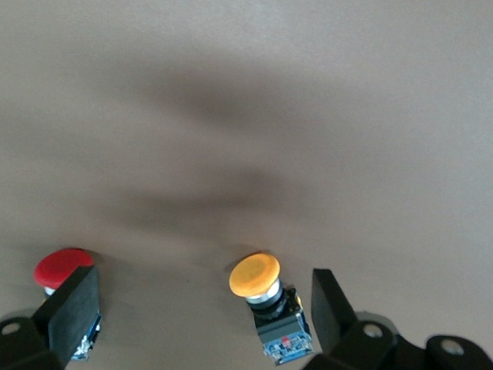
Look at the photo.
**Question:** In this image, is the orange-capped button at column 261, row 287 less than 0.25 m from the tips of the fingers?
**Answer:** yes

